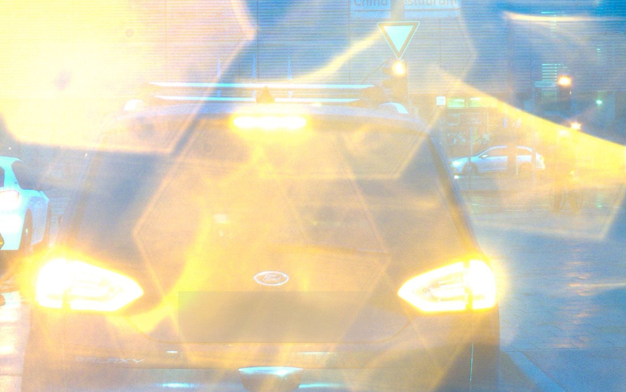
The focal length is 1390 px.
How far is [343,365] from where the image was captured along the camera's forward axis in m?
4.73

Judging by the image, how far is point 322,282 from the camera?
471 cm

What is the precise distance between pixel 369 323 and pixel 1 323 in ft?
45.2

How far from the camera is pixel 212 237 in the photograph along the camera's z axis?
4746 millimetres

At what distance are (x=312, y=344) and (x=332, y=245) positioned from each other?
1.11 feet

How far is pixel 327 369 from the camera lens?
4712 millimetres

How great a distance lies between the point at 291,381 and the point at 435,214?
2.46 feet

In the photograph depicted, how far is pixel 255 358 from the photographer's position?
471 cm

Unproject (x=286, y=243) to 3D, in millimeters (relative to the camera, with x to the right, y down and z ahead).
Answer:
(-91, 160, 4722)

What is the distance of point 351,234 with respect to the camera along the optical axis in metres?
4.73

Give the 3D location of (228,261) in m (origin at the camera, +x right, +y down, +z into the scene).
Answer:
(-0.29, 0.22, 4.71)

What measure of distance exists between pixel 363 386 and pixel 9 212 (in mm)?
13752

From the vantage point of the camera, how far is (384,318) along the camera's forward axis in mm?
4772

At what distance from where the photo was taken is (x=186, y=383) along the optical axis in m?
4.60

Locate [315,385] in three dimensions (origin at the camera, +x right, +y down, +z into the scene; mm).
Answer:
(8, 633, 4701)

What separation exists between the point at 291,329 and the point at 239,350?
19cm

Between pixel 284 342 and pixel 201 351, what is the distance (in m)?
0.28

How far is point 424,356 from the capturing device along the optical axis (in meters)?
4.75
